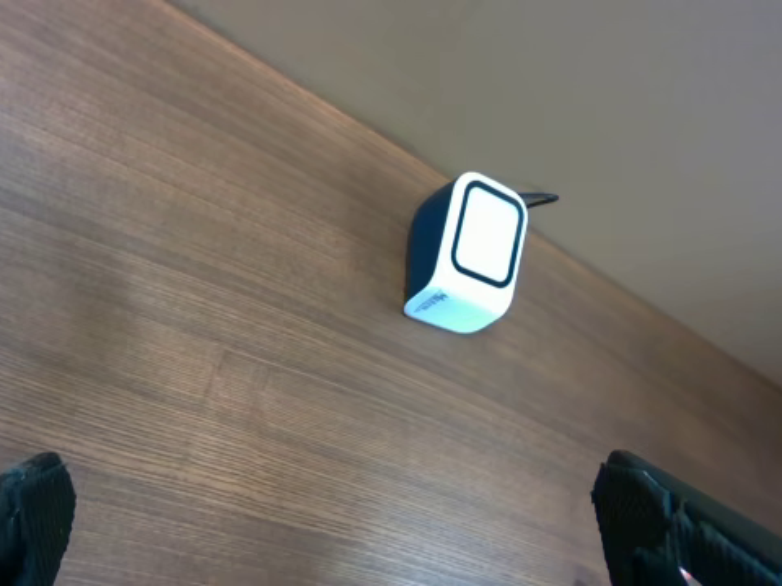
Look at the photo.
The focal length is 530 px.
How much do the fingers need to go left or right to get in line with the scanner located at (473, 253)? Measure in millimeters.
118 mm to the right or so.

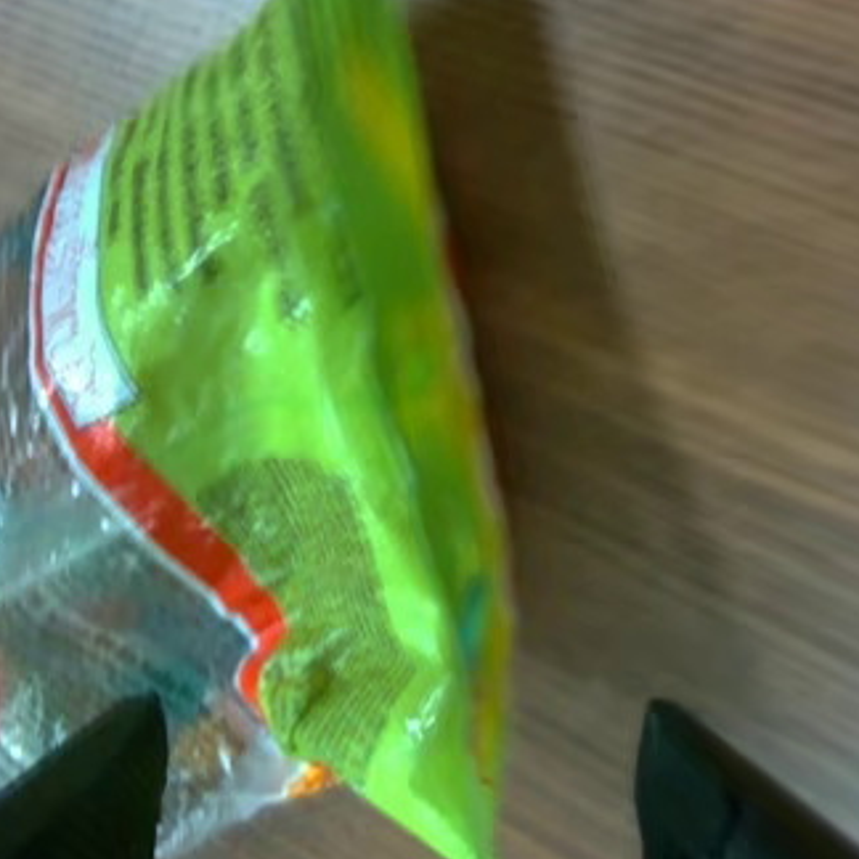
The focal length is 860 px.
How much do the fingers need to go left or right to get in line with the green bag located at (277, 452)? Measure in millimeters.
16 mm to the left or so.

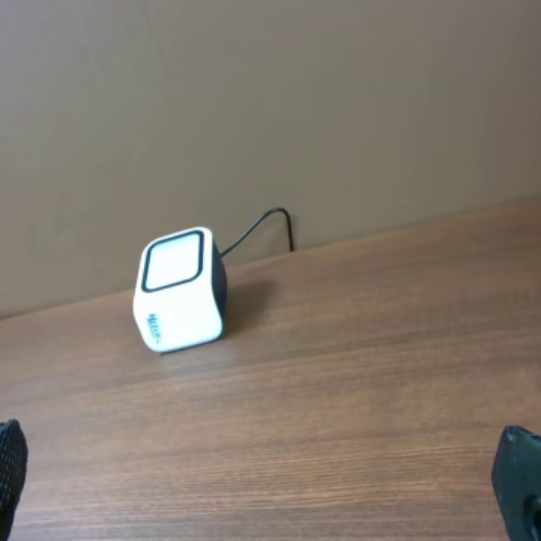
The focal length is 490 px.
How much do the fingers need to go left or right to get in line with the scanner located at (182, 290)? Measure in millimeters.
80 mm to the left or so.

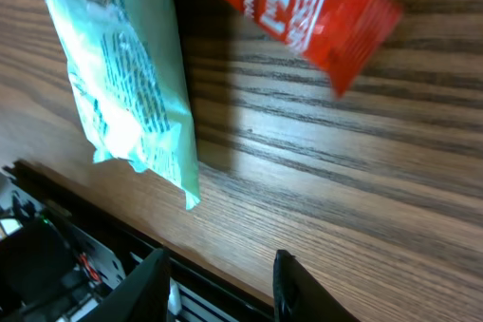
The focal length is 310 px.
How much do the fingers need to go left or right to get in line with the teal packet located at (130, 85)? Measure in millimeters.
36 mm to the left or so.

